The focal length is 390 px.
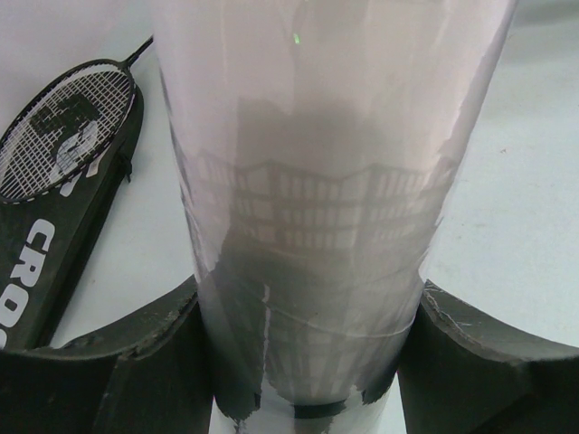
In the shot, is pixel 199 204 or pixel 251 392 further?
pixel 251 392

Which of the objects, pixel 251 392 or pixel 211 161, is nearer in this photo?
pixel 211 161

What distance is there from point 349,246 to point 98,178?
0.48 m

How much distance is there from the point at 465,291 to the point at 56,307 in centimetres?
40.1

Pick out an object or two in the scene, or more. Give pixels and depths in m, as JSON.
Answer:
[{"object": "tube", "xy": [322, 180], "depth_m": 0.055}]

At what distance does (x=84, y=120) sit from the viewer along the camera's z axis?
545 mm

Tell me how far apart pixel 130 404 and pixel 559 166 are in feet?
1.02

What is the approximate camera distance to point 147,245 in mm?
416

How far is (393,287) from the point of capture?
74mm

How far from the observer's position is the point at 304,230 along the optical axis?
0.197 ft

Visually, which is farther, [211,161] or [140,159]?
[140,159]

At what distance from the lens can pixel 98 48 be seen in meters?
0.68

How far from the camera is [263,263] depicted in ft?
0.21

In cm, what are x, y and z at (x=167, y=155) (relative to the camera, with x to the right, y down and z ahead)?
(-14.1, -7.2, 46.5)

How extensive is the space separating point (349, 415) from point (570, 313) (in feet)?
0.69

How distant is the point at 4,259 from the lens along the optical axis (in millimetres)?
511

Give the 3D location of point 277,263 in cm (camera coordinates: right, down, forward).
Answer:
(-0.2, 0.8, 6.5)

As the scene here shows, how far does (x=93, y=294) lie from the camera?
0.42m
